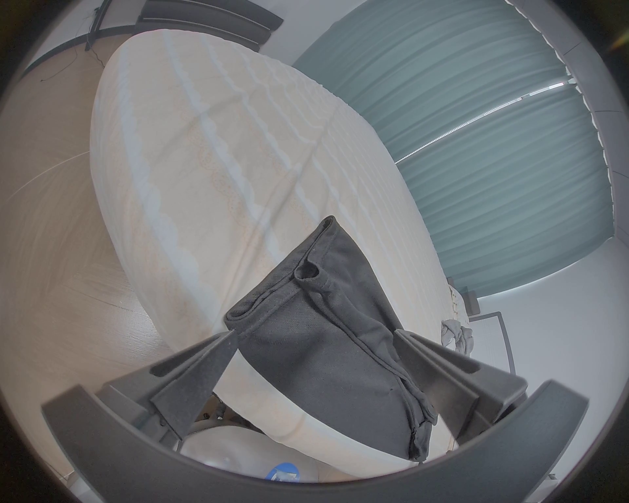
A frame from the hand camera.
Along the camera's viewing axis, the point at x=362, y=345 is 176 millimeters out.
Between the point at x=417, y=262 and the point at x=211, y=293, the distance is 591 millimeters.
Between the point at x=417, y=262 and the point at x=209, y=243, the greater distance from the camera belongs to the point at x=417, y=262.
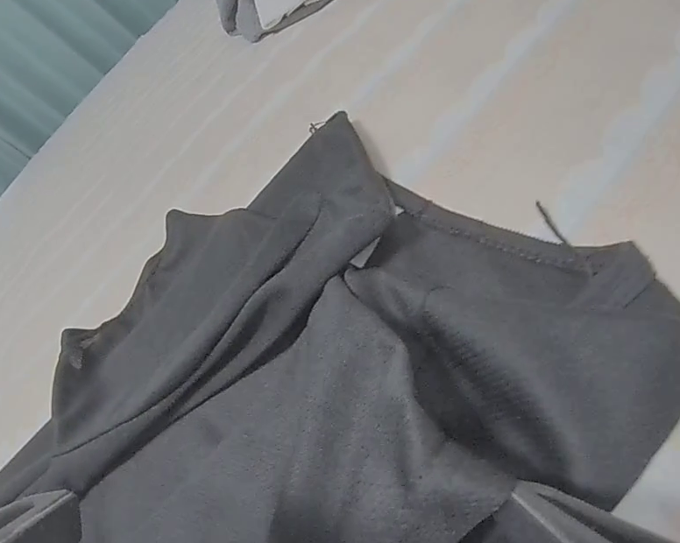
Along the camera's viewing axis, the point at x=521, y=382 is 114 millimeters out.
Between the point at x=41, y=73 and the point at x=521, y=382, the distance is 1678 millimeters.
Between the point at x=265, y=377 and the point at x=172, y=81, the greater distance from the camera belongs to the point at x=172, y=81.
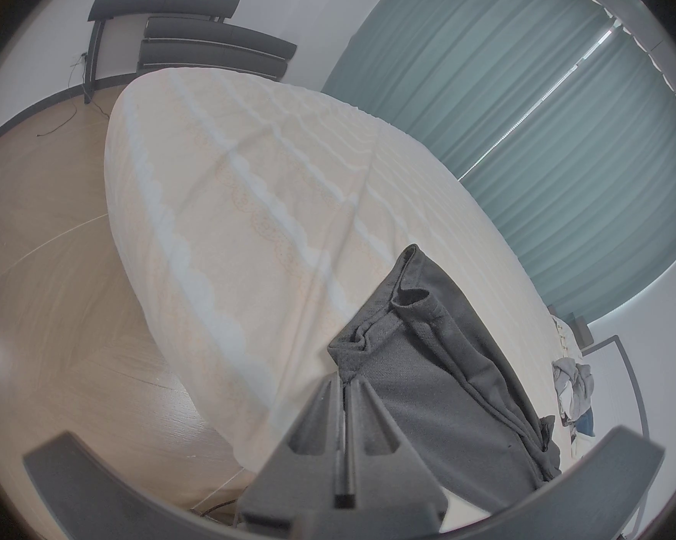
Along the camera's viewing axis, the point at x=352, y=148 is 311 millimeters out.
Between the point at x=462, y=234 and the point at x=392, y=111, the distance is 1598 millimeters.
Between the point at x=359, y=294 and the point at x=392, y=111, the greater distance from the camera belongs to the point at x=392, y=111.
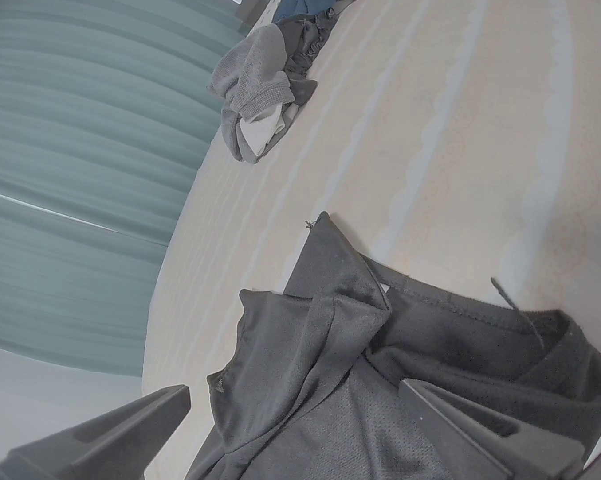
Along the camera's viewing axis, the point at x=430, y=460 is 69 millimeters out.
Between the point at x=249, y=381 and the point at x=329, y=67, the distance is 428 millimeters.
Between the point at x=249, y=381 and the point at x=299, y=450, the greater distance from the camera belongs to the point at x=249, y=381.
